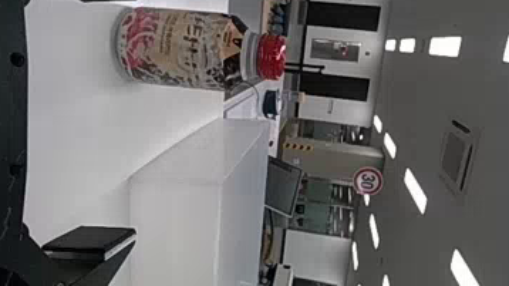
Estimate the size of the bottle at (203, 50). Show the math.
Physical size ≈ 13.1 cm
Edges: (117, 43), (285, 57)
Apparent size = √((285 − 117)² + (57 − 43)²) = 169 px
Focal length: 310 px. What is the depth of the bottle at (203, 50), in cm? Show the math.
Distance = focal length × physical size / apparent size = 310 × 13.1 / 169 = 24.0 cm
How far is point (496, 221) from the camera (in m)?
2.791
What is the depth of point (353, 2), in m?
6.972
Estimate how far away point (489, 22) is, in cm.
323.7
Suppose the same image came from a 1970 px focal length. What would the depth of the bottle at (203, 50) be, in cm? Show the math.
Distance = focal length × physical size / apparent size = 1970 × 13.1 / 169 = 152.7 cm
